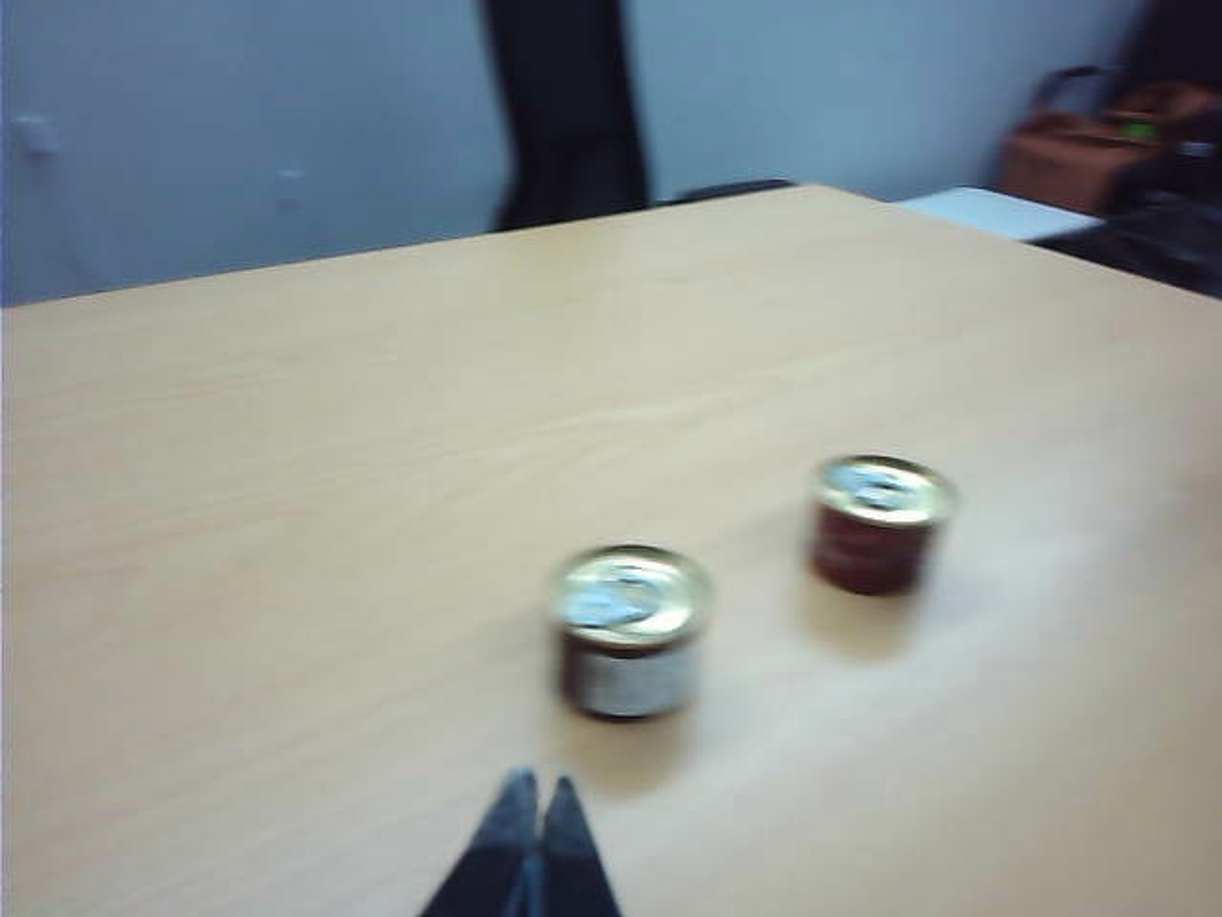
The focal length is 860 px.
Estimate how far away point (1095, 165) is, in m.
2.668
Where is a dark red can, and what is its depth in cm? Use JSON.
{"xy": [879, 522], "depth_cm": 35.2}
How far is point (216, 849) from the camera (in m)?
0.263
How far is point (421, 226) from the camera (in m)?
2.204
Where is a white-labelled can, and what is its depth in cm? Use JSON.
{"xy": [631, 631], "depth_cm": 29.1}
